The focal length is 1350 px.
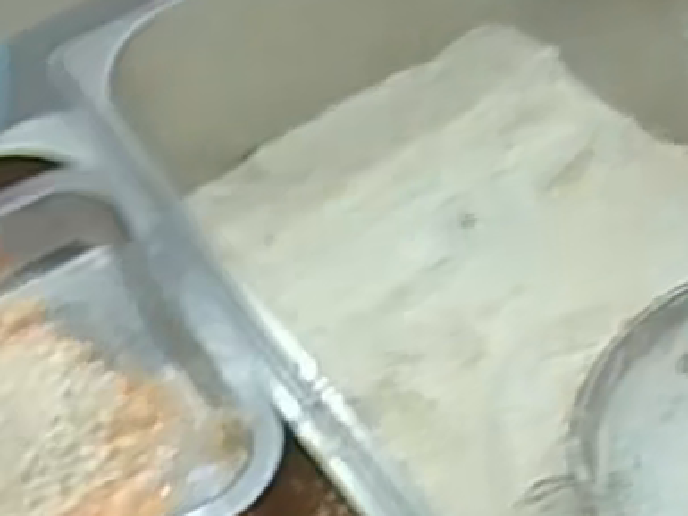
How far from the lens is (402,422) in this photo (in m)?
0.73

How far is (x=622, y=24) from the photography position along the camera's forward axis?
789mm

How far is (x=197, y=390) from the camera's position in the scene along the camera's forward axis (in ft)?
2.10

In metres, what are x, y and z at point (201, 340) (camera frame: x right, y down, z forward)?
(-0.065, 0.038, 0.618)

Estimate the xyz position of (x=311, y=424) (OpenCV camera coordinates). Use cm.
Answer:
(-1.4, 7.3, 59.1)

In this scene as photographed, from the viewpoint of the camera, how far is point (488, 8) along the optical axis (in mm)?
859

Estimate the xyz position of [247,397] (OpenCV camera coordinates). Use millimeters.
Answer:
(-42, 62, 601)

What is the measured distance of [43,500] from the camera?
0.61 m

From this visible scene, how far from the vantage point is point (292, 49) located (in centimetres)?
82.2

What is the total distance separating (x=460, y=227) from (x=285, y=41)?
0.500 ft

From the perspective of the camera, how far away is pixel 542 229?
2.626 feet

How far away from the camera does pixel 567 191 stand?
0.81 meters

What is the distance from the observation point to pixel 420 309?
2.547 feet

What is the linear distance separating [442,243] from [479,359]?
0.10 metres

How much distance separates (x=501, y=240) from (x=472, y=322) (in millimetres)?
67

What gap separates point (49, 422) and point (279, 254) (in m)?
0.22

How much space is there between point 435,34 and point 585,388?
0.923 feet

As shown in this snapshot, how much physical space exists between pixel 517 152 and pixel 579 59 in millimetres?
71

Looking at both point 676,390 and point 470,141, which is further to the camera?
point 470,141
